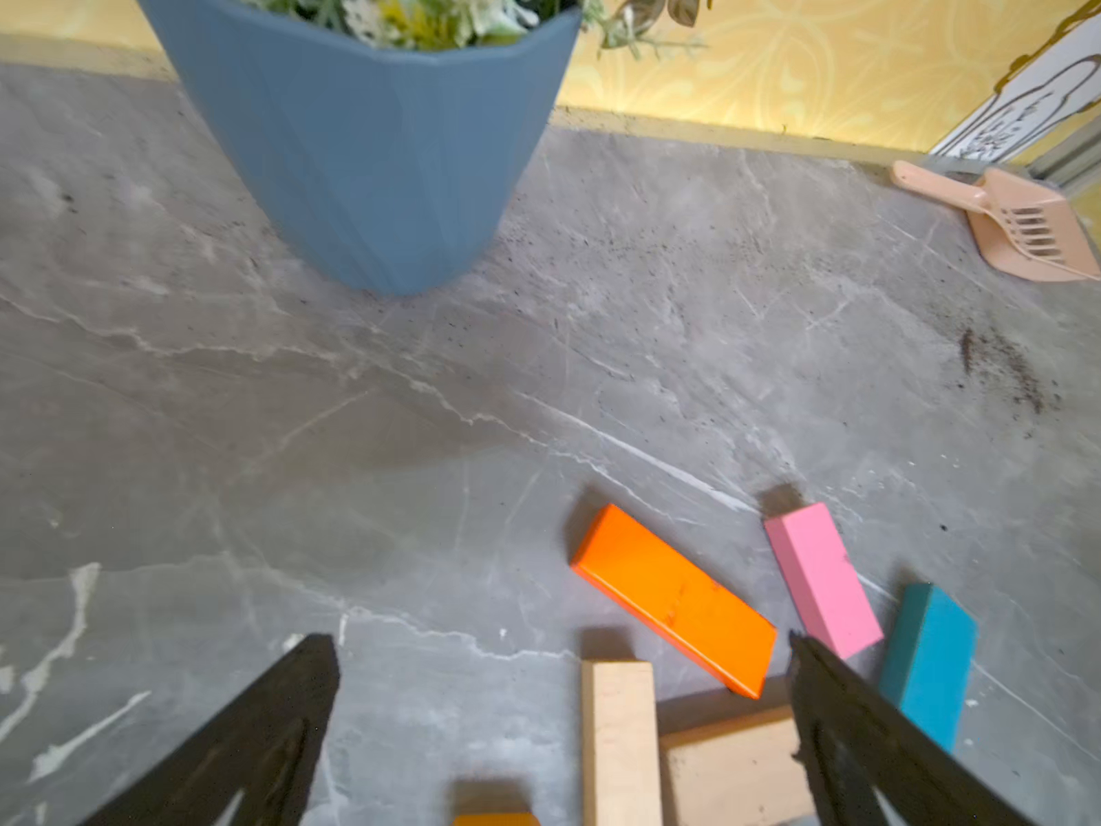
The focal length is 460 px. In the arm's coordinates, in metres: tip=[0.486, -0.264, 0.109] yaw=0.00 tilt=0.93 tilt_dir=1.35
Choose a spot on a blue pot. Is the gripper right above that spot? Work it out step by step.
Blue pot: pixel (376, 144)
Going straight down, the gripper lands at: (483, 645)
Gap right in the picture ≈ -0.052 m
Gap up in the picture ≈ 0.120 m
Picture right, in the arm's axes = (cos(yaw), sin(yaw)) = (cos(0.00), sin(0.00)) = (1.000, 0.000)
Picture up, in the arm's axes = (-sin(yaw), cos(yaw)) = (0.000, 1.000)
Move = gap right * picture right + gap up * picture up = -0.052 * (1.000, 0.000) + 0.120 * (0.000, 1.000) = (-0.052, 0.120) m
New position = tip + move = (0.486, -0.264) + (-0.052, 0.120) = (0.434, -0.144) m
Length of the move = sqrt((-0.052)^2 + 0.120^2) = 0.131 m
Lined up (within 0.02 m)? 0.131 >= 0.02, so no
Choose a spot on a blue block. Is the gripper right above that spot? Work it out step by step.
Blue block: pixel (931, 643)
Going straight down, the gripper lands at: (483, 645)
Gap right in the picture ≈ 0.211 m
Gap up in the picture ≈ -0.003 m
Picture right, in the arm's axes = (cos(yaw), sin(yaw)) = (cos(0.00), sin(0.00)) = (1.000, 0.000)
Picture up, in the arm's axes = (-sin(yaw), cos(yaw)) = (0.000, 1.000)
Move = gap right * picture right + gap up * picture up = 0.211 * (1.000, 0.000) + (-0.003) * (0.000, 1.000) = (0.211, -0.003) m
New position = tip + move = (0.486, -0.264) + (0.211, -0.003) = (0.697, -0.267) m
Length of the move = sqrt(0.211^2 + (-0.003)^2) = 0.211 m
Lined up (within 0.02 m)? 0.211 >= 0.02, so no
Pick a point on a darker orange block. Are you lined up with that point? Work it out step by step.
Darker orange block: pixel (651, 580)
Going straight down, the gripper lands at: (483, 645)
Gap right in the picture ≈ 0.068 m
Gap up in the picture ≈ 0.022 m
Picture right, in the arm's axes = (cos(yaw), sin(yaw)) = (cos(0.00), sin(0.00)) = (1.000, 0.000)
Picture up, in the arm's axes = (-sin(yaw), cos(yaw)) = (0.000, 1.000)
Move = gap right * picture right + gap up * picture up = 0.068 * (1.000, 0.000) + 0.022 * (0.000, 1.000) = (0.068, 0.022) m
New position = tip + move = (0.486, -0.264) + (0.068, 0.022) = (0.554, -0.242) m
Length of the move = sqrt(0.068^2 + 0.022^2) = 0.071 m
Lined up (within 0.02 m)? 0.071 >= 0.02, so no
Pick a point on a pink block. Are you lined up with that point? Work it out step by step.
Pink block: pixel (821, 577)
Going straight down, the gripper lands at: (483, 645)
Gap right in the picture ≈ 0.155 m
Gap up in the picture ≈ 0.024 m
Picture right, in the arm's axes = (cos(yaw), sin(yaw)) = (cos(0.00), sin(0.00)) = (1.000, 0.000)
Picture up, in the arm's axes = (-sin(yaw), cos(yaw)) = (0.000, 1.000)
Move = gap right * picture right + gap up * picture up = 0.155 * (1.000, 0.000) + 0.024 * (0.000, 1.000) = (0.155, 0.024) m
New position = tip + move = (0.486, -0.264) + (0.155, 0.024) = (0.641, -0.240) m
Length of the move = sqrt(0.155^2 + 0.024^2) = 0.157 m
Lined up (within 0.02 m)? 0.157 >= 0.02, so no
